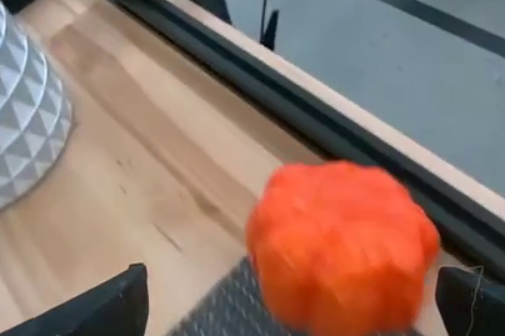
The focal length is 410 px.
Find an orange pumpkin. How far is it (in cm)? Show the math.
Pixel: (343, 236)
Endpoints: (247, 223), (422, 278)
Size in pixels = √((422 − 247)² + (278 − 223)²) = 183 px
Actual size ≈ 6.8 cm
Depth = focal length × actual size ÷ size in pixels = 410 × 6.8 ÷ 183 = 15.2 cm
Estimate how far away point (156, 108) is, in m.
0.272
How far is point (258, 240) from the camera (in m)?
0.159
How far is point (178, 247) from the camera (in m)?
0.221
